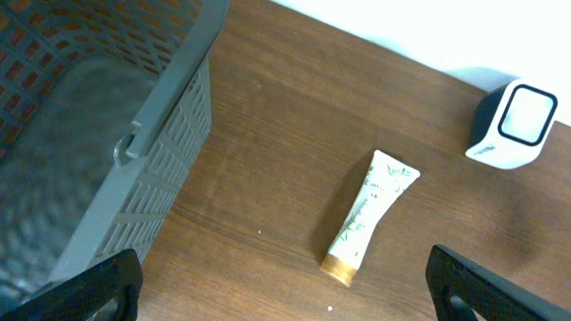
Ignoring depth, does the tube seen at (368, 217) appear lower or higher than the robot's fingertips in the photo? The tube seen at (368, 217) is higher in the photo.
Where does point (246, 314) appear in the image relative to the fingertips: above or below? In the image, point (246, 314) is below the fingertips.
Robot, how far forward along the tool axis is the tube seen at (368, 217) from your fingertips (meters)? Looking down the gripper's axis, the fingertips are behind the tube seen at (368, 217) by 0.28 meters.
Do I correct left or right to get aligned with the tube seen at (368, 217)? In the photo, the tube seen at (368, 217) is found to the right of the gripper.
